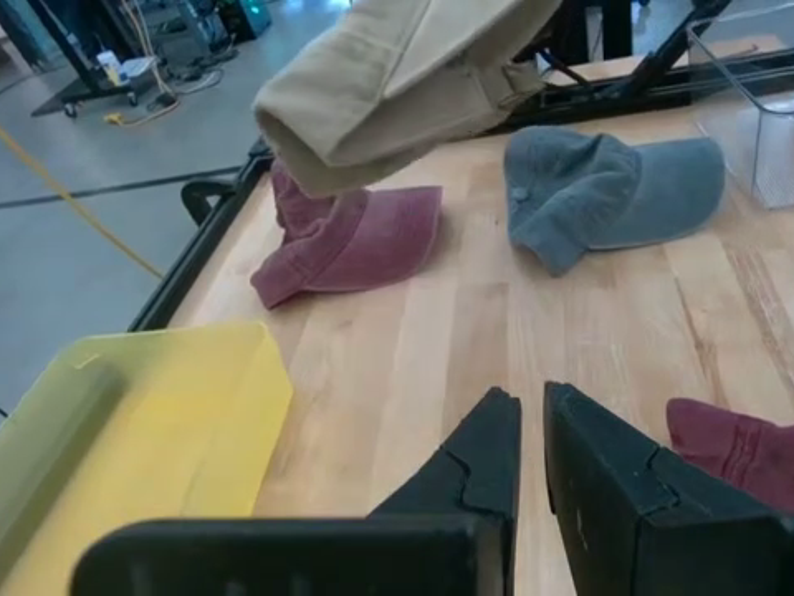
> The grey hat at x=606, y=196 within 70 centimeters of the fingers' ends?
yes
> Could you estimate how far the maroon hat at x=359, y=234 is from the camera, in cm? Leave out the unit.
50.8
> In the left-right direction, how far is the maroon hat at x=359, y=234 from the fingers, in cm? Leave out the unit. Use signs: + is right.
-12.2
